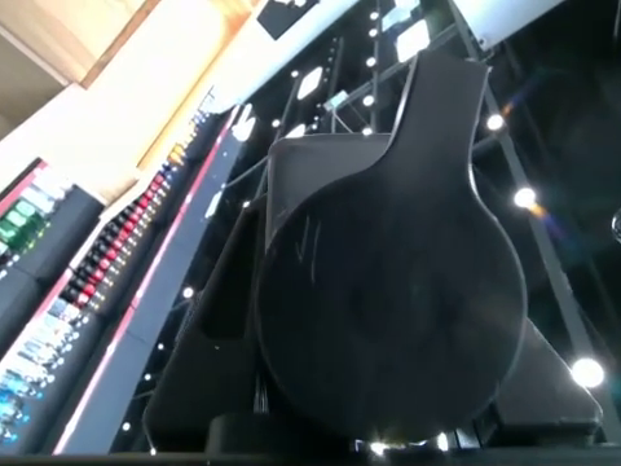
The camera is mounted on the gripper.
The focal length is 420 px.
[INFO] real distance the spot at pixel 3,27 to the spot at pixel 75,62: 0.11 meters.
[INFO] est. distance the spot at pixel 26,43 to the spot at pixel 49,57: 0.04 meters.
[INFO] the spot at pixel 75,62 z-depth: 0.66 meters.
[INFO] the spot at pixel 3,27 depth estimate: 0.62 meters.
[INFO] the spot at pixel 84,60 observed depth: 0.65 meters.
